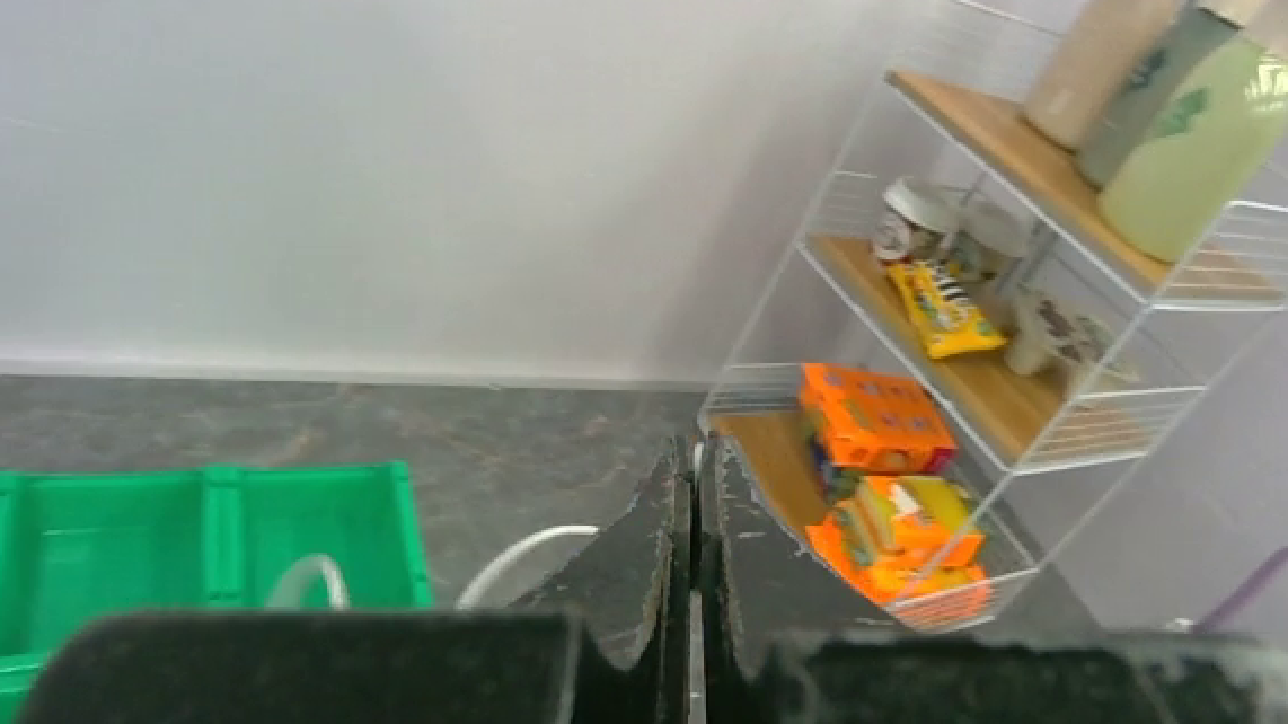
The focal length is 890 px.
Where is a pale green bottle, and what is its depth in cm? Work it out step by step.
Pixel: (1225, 118)
Edges: (1184, 80), (1276, 145)
Apparent size = √((1276 - 1184)² + (145 - 80)²) = 113 px
Physical size ≈ 6.9 cm
Distance from the camera = focal length × physical size / apparent size = 890 × 6.9 / 113 = 54.3 cm
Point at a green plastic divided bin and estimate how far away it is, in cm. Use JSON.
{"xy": [73, 549], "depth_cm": 58.7}
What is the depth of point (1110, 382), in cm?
72.1
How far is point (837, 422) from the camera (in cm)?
83.0
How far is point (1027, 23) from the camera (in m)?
0.868
